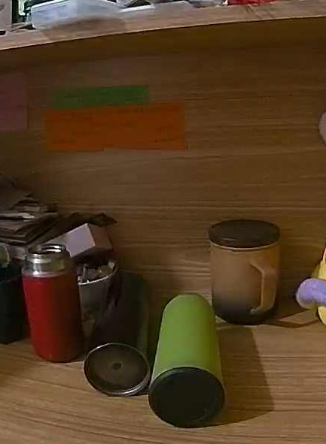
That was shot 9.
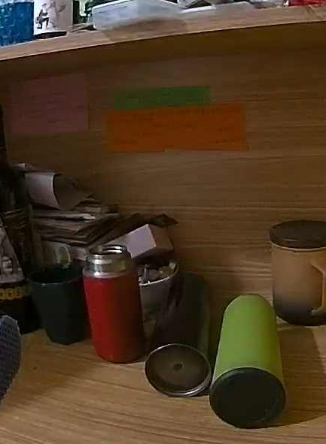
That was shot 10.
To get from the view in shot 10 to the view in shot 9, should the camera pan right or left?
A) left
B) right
B)
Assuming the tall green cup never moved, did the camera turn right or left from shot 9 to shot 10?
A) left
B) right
A)
